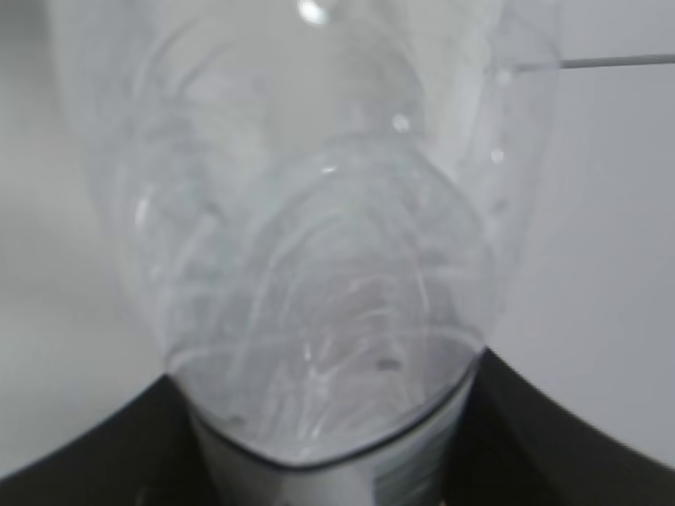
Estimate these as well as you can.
Which of these two is further from the camera: the surface at (133, 353), the surface at (5, 173)?
Answer:
The surface at (133, 353).
Which of these two is further from the camera: the surface at (54, 202), the surface at (627, 227)?
Answer:
The surface at (627, 227).
Which of these two is further from the camera: the surface at (480, 462), the surface at (39, 210)?
Answer:
The surface at (39, 210).
Where along the depth axis is the surface at (87, 409), counting from the camera? Roughly is fine.
Answer:
0.21 metres.
The surface at (627, 227) to the surface at (54, 202), how far? Roughly is fine.
Answer:
0.34 metres.
